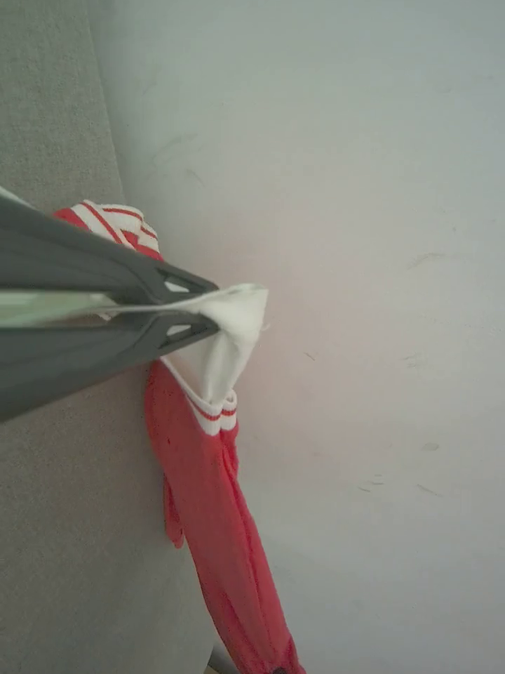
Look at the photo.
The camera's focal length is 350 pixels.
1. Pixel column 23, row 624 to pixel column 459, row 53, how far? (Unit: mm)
About 497 mm apart.
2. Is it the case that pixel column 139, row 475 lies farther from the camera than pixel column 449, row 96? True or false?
true
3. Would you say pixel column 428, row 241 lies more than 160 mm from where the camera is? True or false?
true
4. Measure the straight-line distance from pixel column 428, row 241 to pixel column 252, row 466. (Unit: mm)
It comes to 375 mm.
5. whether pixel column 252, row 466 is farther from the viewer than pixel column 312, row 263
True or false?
true
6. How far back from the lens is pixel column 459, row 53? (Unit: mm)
Depth: 218 mm.
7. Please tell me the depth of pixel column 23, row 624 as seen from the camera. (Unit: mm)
Around 242 mm.
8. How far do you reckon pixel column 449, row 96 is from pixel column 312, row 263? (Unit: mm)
Just about 166 mm.
